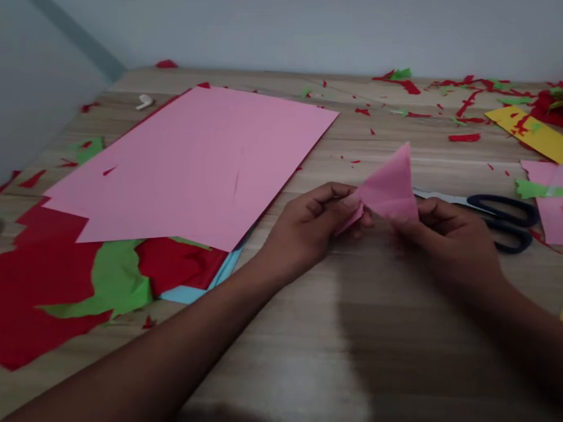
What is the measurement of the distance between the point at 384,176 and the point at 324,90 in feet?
1.006

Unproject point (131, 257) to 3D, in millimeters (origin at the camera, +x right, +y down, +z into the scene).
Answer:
(-140, 59, 314)

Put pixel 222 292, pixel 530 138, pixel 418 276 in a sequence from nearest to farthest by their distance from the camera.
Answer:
pixel 222 292 < pixel 418 276 < pixel 530 138

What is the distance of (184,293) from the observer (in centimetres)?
29.2

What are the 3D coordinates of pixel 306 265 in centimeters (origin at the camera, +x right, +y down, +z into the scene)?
(2.2, 5.9, 22.1)

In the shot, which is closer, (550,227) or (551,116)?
(550,227)

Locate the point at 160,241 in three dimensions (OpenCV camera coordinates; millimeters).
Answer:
(-115, 38, 310)

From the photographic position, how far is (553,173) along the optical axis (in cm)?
24.2

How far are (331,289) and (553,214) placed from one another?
271 millimetres

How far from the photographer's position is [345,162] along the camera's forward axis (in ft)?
1.051

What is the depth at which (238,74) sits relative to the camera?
0.457m

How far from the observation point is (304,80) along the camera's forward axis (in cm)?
41.2

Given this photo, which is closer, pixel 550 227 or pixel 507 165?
pixel 550 227

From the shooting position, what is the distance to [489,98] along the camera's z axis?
31.6 cm

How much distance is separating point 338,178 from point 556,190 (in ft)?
0.859

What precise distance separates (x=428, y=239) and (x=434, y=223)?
0.042 metres

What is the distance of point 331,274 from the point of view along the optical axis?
0.861 ft

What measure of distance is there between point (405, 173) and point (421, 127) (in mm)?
215

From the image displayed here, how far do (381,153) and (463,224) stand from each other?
0.175 m

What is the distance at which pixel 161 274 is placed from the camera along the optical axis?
0.298 m

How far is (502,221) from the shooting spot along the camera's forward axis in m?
0.230

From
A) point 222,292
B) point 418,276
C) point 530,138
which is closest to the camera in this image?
point 222,292
